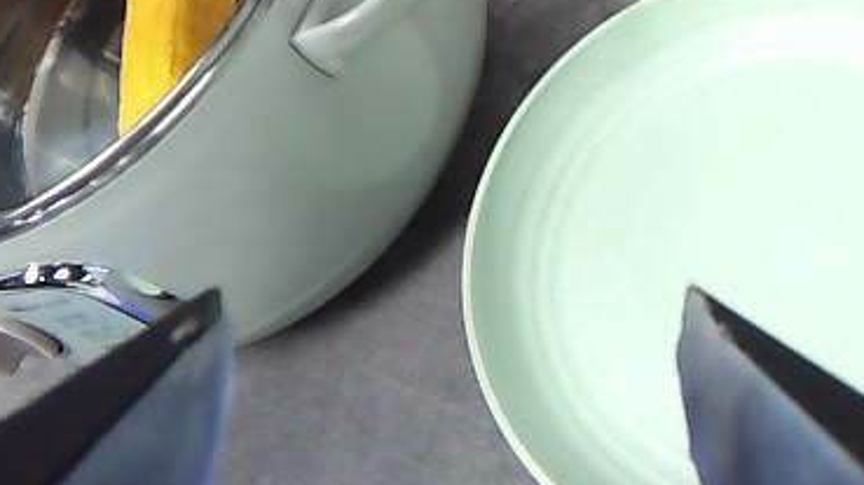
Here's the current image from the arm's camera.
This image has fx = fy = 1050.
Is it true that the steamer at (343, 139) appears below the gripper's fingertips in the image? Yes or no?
No.
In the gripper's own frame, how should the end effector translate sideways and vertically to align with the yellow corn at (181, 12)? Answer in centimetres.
To line the gripper up with the yellow corn at (181, 12) in its own frame, it should move 10.3 centimetres to the left and 3.7 centimetres down.
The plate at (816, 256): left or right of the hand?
For the plate at (816, 256), it's right.
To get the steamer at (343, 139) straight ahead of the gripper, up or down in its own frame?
To aim directly at the steamer at (343, 139), the end effector must shift, in its own frame, down.
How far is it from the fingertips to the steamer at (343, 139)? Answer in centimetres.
The fingertips are 21.9 centimetres from the steamer at (343, 139).
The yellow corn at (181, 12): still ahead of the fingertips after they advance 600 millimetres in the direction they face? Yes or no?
no
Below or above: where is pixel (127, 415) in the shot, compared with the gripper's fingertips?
Pixel (127, 415) appears below the gripper's fingertips in the shot.
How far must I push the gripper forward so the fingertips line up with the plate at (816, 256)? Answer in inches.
Around 7.1 inches forward.
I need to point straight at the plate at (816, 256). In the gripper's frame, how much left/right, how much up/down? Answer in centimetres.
To center the plate at (816, 256) on the tool axis, the gripper moves 11.5 centimetres to the right and 9.2 centimetres down.
